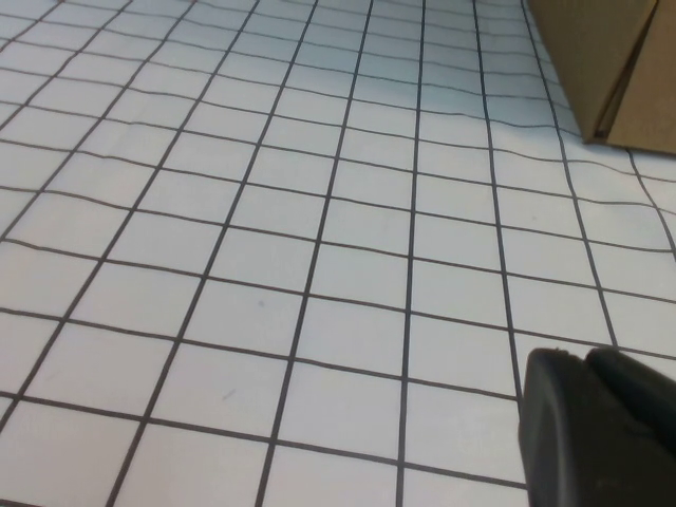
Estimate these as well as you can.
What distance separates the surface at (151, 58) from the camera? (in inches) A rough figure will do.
about 18 inches

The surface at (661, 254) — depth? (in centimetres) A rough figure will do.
about 35 centimetres

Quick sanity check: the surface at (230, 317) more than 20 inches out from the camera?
no

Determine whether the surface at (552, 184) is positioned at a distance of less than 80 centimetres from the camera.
yes

